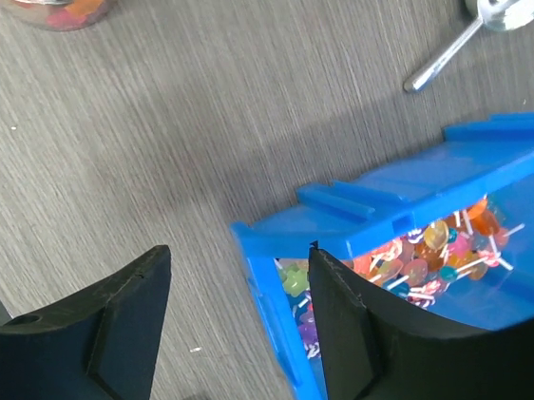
Query: A robot computes the horizontal offset from the scoop located at (503, 8) to the jar located at (57, 8) in image pixels, with x increasing rightward. Is that offset positive or negative?
Result: negative
Query: If the image were rotated 180 degrees, which side of the scoop located at (503, 8) would the jar located at (57, 8) be on, left or right?
Result: right
Query: In a depth map where nearer surfaces are rendered brighter, which of the scoop located at (503, 8) or the jar located at (57, 8) would appear brighter?
Result: the jar
Query: If a radar at the camera scanned the scene, which of the jar located at (57, 8) or the scoop located at (503, 8) would give the longer echo delay?
Result: the scoop
